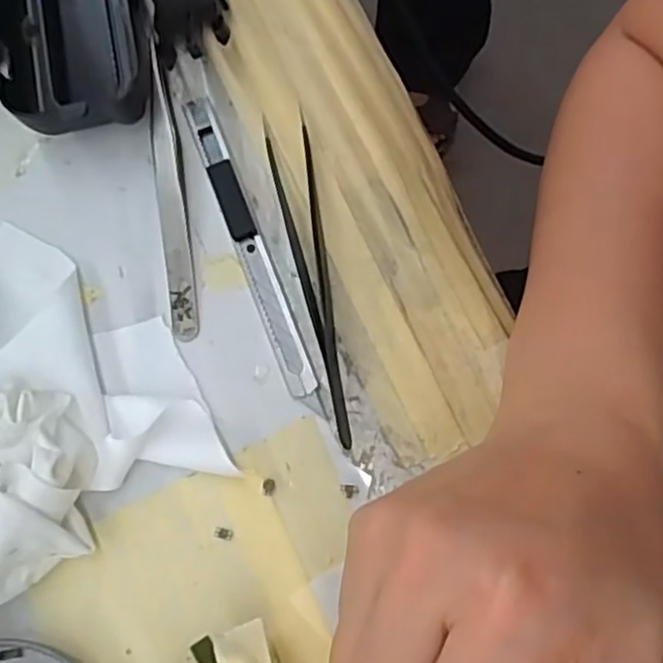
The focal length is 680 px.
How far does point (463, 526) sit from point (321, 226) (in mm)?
148

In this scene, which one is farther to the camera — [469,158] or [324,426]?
[469,158]

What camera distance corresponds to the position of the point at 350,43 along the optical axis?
0.285 meters

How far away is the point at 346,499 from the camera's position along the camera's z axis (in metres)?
0.233

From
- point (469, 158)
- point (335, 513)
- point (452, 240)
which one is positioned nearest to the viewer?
point (335, 513)

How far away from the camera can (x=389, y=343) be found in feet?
0.812

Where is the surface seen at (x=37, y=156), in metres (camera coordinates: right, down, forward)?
(-0.116, -0.069, 0.290)

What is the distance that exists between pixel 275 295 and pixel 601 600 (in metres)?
0.160

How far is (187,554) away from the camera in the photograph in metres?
0.237

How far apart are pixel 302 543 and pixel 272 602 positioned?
0.072 ft

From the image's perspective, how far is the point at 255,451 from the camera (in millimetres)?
242

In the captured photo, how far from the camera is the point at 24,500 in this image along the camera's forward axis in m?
0.222

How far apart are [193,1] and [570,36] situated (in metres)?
1.154

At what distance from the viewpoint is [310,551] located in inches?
9.08

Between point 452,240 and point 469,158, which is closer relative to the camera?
point 452,240

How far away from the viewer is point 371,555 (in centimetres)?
15.6

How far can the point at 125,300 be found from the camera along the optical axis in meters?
0.266

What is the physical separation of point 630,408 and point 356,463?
0.313ft

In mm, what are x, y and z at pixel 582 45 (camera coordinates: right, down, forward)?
(468, -528, 1244)

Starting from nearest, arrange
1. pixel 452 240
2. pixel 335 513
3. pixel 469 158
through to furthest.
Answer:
pixel 335 513 < pixel 452 240 < pixel 469 158

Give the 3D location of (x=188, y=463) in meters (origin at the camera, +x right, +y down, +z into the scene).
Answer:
(-0.049, 0.046, 0.238)

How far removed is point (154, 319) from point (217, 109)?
8.8 cm
